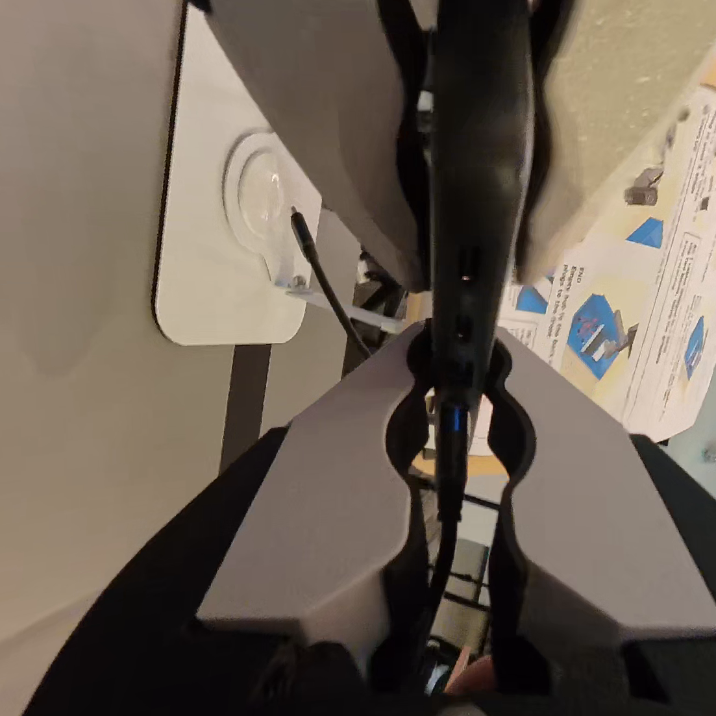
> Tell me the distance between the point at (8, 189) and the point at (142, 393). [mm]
~135 mm.
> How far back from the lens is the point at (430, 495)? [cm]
~454.9 cm.
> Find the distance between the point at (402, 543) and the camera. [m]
~0.072 m.
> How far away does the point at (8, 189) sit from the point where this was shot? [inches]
~11.0 in.
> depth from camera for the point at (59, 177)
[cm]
~29.6 cm.
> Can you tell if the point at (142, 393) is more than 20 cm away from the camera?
Yep.
